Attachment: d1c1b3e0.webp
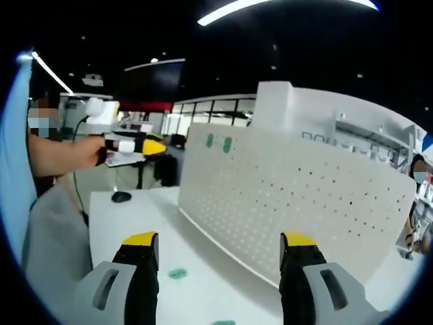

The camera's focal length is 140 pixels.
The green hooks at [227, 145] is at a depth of 395 millimeters.
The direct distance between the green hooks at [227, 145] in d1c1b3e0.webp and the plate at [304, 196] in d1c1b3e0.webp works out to 242 millimeters.
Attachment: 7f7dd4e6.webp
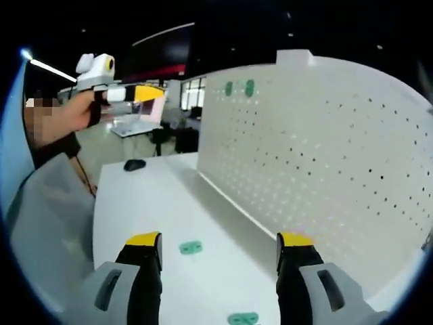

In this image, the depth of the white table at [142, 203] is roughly 346 millimeters.
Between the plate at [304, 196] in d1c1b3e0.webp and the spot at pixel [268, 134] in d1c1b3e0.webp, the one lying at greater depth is the spot at pixel [268, 134] in d1c1b3e0.webp.
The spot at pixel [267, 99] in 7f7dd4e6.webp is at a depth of 262 millimeters.
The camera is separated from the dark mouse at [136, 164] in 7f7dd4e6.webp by 509 millimeters.
